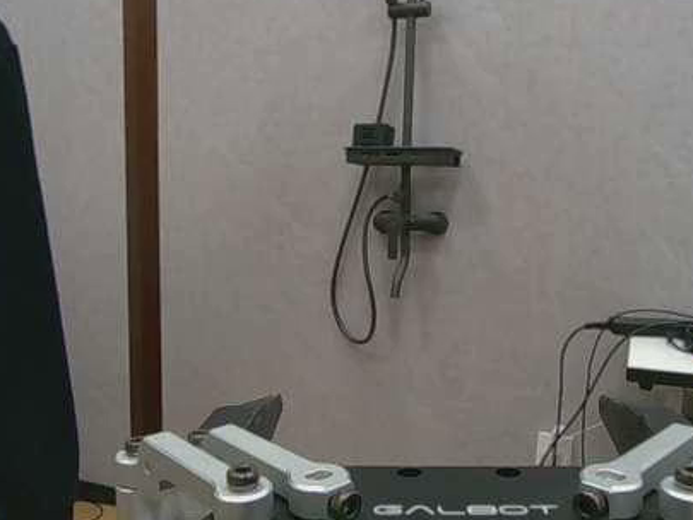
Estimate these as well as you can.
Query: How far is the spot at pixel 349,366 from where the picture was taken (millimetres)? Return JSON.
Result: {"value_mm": 1861}
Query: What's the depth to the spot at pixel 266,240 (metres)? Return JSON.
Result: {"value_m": 1.942}
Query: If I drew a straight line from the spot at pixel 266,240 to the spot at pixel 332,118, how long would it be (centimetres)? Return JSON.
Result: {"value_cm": 39.5}
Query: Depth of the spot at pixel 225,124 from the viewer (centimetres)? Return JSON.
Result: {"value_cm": 197.2}
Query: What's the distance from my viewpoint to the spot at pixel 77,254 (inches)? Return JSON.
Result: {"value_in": 88.4}
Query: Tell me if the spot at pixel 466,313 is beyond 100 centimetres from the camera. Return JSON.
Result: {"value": true}
